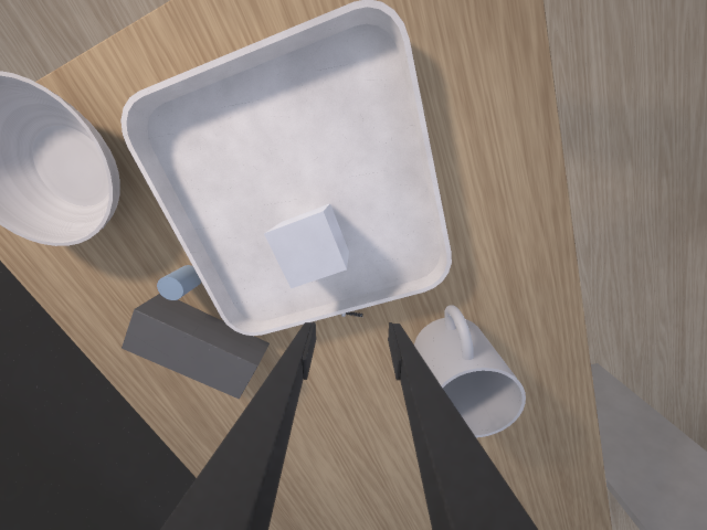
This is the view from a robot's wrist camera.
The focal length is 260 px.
**how far away is the mug at (475, 390) from the camera in this shot
No need to be exact.**
About 289 millimeters from the camera.

**How far away does the cylinder at (178, 283) sit from the point where this was shot? No need to be exact.**
Depth: 253 millimeters.

**What's the depth to the block at (193, 345)? No need to be exact.**
269 millimeters from the camera.

**distance from the block at (193, 345) to the tray at (294, 159)? No need to be exact.**
Close to 213 millimeters.

**what's the real distance the cylinder at (178, 283) to the mug at (475, 390)
No need to be exact.**
It's about 330 millimeters.

**Compare the depth of the cube at (309, 246) and the bowl at (52, 167); which is closer to the camera?**
The nearer one is the cube.

**depth from camera for the spot at pixel (173, 388)
No need to be exact.**
Maybe 342 millimeters.

